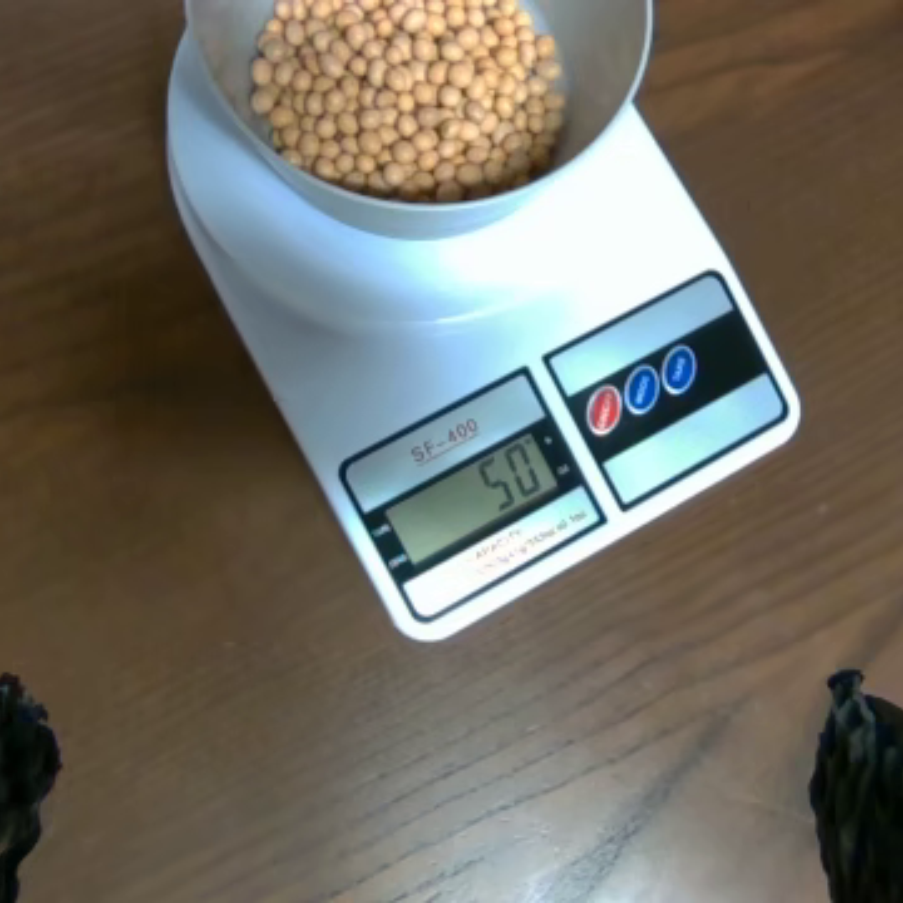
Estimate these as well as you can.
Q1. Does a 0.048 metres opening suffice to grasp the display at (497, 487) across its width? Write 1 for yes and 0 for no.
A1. 1

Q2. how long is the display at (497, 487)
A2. 0.050 metres

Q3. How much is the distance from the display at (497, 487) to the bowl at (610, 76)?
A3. 0.122 metres

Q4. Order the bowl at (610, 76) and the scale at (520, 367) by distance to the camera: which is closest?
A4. The bowl

